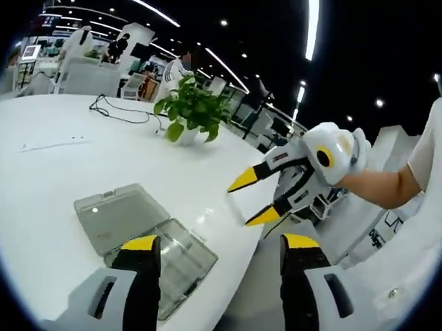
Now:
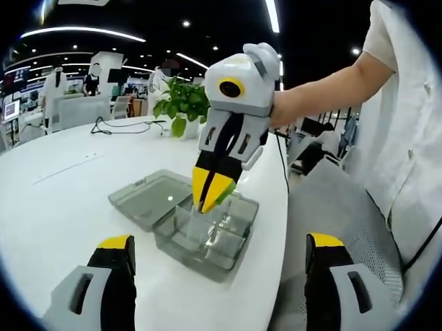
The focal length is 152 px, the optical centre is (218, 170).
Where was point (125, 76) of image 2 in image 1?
[149, 54]
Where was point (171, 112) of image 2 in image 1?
[172, 113]
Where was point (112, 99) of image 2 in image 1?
[129, 72]
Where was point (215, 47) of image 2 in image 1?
[244, 55]
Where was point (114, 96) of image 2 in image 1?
[131, 71]
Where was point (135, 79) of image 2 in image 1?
[159, 60]
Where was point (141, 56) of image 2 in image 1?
[171, 40]
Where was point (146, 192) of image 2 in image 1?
[111, 208]
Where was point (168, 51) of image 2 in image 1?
[198, 43]
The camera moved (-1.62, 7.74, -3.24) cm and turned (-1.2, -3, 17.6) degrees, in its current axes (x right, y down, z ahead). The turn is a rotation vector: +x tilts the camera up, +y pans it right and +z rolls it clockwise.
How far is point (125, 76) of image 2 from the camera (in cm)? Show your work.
Same point in image 1: (149, 54)
Lens distortion: too large to triangulate
Depth ≈ 271.3 cm
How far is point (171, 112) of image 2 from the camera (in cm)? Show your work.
Same point in image 1: (172, 113)
Lens distortion: too large to triangulate
Depth ≈ 63.5 cm
